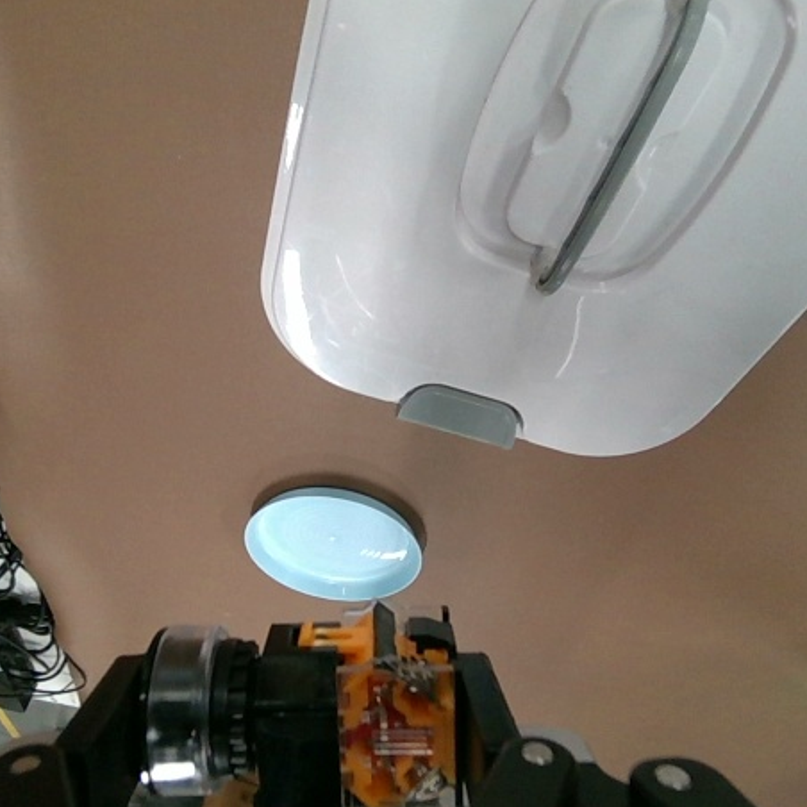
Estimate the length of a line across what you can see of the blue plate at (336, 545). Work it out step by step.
Physical size ≈ 18.1 cm
Edge pixels: (247, 531), (422, 556)
Size in the image = √((422 − 247)² + (556 − 531)²) = 177 px
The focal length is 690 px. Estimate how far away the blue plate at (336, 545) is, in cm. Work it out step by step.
Depth = focal length × physical size ÷ size in the image = 690 × 18.1 ÷ 177 = 70.6 cm
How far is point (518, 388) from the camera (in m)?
0.35
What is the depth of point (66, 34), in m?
0.41
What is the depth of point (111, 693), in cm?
13.5
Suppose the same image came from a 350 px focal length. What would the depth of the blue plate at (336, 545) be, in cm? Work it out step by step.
Depth = focal length × physical size ÷ size in the image = 350 × 18.1 ÷ 177 = 35.8 cm
